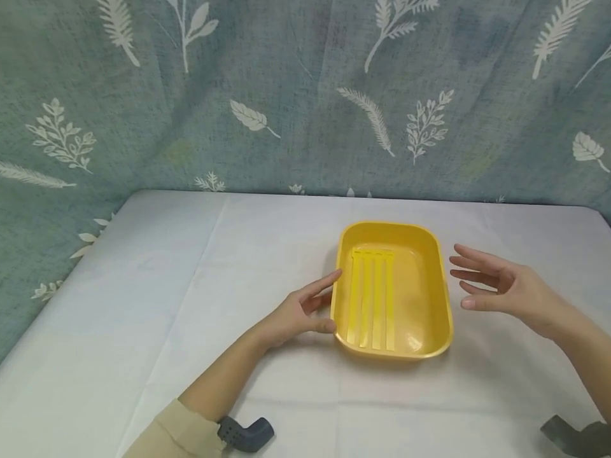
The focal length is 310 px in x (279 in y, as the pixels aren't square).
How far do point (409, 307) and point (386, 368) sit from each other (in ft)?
0.35

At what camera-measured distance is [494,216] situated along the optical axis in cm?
59.9

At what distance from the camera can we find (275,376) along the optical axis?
429 mm

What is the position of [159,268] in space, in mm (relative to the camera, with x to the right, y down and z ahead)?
(-251, 77, 561)

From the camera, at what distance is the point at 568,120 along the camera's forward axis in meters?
0.49

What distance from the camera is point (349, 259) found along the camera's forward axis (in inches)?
21.59

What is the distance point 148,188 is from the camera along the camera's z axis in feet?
2.38

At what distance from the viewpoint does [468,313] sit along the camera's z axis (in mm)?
471

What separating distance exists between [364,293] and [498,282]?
0.20 m

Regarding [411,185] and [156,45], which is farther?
[411,185]

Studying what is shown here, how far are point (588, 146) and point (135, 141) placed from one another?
0.82 meters

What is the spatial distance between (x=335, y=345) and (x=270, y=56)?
1.660ft

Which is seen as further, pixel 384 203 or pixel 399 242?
pixel 384 203

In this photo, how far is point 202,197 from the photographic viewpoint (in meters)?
0.70

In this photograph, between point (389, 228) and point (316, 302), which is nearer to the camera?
point (316, 302)

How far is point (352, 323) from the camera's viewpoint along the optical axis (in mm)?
468

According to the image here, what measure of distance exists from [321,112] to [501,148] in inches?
13.39

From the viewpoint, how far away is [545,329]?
0.968 feet

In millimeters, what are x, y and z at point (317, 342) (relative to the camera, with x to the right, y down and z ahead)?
(19, 186, 452)

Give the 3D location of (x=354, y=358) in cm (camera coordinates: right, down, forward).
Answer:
(7.1, 20.5, 43.5)

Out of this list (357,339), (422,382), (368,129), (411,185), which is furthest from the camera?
(411,185)

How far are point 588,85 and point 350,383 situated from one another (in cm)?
60.9

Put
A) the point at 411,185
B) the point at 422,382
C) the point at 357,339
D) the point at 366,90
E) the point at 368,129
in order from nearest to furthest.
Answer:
1. the point at 422,382
2. the point at 357,339
3. the point at 366,90
4. the point at 368,129
5. the point at 411,185
